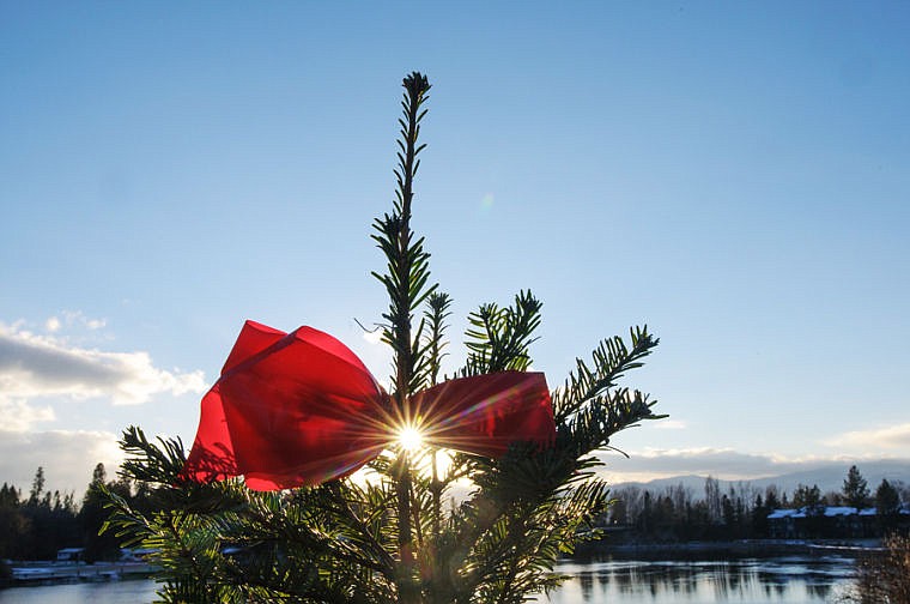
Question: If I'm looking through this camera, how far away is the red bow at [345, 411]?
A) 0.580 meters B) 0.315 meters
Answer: A) 0.580 meters

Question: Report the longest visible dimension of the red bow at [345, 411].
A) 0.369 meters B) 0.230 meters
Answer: B) 0.230 meters

